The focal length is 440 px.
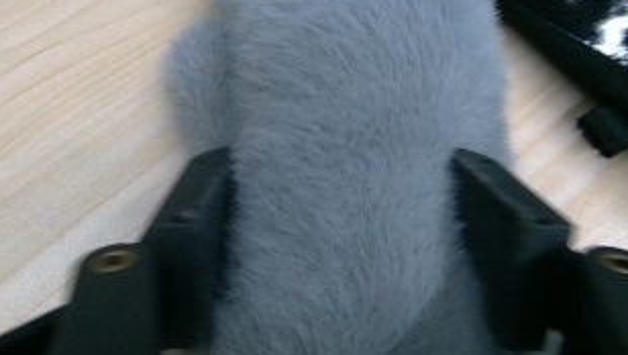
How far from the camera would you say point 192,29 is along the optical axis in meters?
0.118

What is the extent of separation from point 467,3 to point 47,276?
0.395ft

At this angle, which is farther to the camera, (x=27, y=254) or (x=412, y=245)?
(x=27, y=254)

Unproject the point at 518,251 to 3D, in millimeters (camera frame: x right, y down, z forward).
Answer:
(33, 12, 72)

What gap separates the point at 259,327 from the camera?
80 millimetres

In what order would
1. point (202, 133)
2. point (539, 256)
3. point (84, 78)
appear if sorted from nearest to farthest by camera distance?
point (539, 256) → point (202, 133) → point (84, 78)

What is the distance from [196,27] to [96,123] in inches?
1.60

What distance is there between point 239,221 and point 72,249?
57 mm

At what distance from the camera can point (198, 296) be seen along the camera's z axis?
0.071 metres

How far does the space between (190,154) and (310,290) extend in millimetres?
45

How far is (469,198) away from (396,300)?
24 mm

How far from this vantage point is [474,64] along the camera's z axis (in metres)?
0.098

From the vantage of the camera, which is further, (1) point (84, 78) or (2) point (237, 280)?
(1) point (84, 78)

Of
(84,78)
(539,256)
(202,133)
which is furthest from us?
(84,78)

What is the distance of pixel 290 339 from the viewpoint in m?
0.080

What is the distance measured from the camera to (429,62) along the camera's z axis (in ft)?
0.303

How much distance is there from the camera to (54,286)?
0.358ft

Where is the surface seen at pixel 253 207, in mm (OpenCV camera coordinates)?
(-11, 6, 84)

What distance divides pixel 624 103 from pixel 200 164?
0.107 metres

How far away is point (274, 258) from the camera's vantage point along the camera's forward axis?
0.082m

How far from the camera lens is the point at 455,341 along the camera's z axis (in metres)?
0.085

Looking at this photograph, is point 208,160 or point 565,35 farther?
point 565,35

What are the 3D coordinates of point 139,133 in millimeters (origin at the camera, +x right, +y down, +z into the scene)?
(-50, -12, 124)
